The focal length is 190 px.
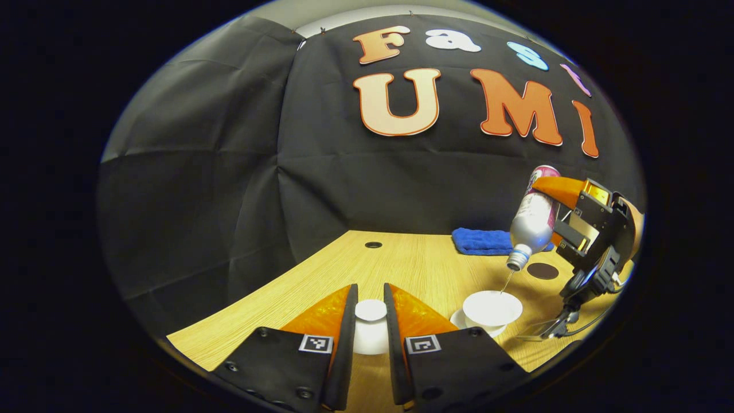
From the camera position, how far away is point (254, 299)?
0.241 meters

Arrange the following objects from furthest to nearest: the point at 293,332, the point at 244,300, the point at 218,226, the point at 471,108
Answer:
the point at 471,108, the point at 218,226, the point at 244,300, the point at 293,332

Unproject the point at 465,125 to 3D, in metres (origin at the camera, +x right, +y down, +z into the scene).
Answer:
(0.335, -0.327, 0.498)

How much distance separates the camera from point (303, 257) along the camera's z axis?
0.749 m

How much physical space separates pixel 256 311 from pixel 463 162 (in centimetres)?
70.5

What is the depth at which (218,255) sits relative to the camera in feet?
1.209

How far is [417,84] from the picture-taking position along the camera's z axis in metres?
0.498

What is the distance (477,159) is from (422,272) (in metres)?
0.454

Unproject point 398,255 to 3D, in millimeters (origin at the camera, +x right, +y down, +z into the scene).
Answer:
(87, 144, 498)

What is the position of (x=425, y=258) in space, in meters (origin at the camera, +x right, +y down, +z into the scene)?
(0.159, 0.148, 0.468)

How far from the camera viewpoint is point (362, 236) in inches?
26.33

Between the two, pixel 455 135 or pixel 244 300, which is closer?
pixel 244 300

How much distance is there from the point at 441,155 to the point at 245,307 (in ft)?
2.277

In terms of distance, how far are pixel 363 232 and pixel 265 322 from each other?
0.542m

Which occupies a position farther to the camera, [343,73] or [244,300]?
[343,73]

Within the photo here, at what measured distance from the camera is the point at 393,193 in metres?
0.652

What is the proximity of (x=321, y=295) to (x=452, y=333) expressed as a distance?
281 millimetres

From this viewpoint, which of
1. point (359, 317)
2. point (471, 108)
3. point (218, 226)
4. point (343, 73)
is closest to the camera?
point (359, 317)

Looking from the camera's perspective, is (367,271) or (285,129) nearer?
(367,271)

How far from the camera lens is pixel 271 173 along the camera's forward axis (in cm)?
60.1

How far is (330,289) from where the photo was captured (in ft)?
1.034

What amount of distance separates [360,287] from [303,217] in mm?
464

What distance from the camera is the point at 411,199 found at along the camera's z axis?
64.3cm
